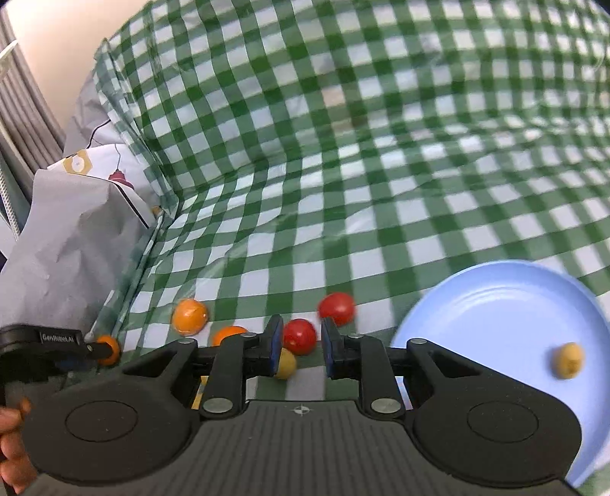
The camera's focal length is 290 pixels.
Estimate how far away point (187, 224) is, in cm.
45.9
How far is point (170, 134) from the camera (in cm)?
44.8
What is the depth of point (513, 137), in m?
0.323
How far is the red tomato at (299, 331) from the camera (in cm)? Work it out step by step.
Actual size ≈ 3.1 cm
Edge pixels: (299, 318), (299, 354)
Size in the image = 354 − 318 = 36 px
Depth = focal length × actual size ÷ size in the image = 290 × 3.1 ÷ 36 = 25.0 cm
